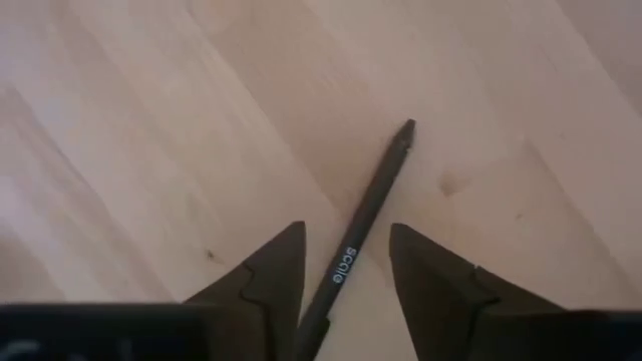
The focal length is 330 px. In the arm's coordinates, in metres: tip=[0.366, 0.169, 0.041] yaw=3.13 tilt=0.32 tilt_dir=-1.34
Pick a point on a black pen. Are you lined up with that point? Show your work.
Black pen: pixel (362, 223)
Spot straight below the gripper: (350, 212)
Error right in the image ≈ 0.006 m
Error up in the image ≈ -0.005 m
Image right, in the arm's axes = (cos(yaw), sin(yaw)) = (cos(3.13), sin(3.13)) = (-1.000, 0.012)
Image up, in the arm's axes = (-sin(yaw), cos(yaw)) = (-0.012, -1.000)
Move = error right × image right + error up × image up = 0.006 × (-1.000, 0.012) + (-0.005) × (-0.012, -1.000) = (-0.006, 0.005) m
Target = tip + move = (0.366, 0.169) + (-0.006, 0.005) = (0.360, 0.174) m
Length of the move = √((-0.006)² + 0.005²) = 0.008 m
Lined up (within 0.02 m)? 0.008 < 0.02, so yes
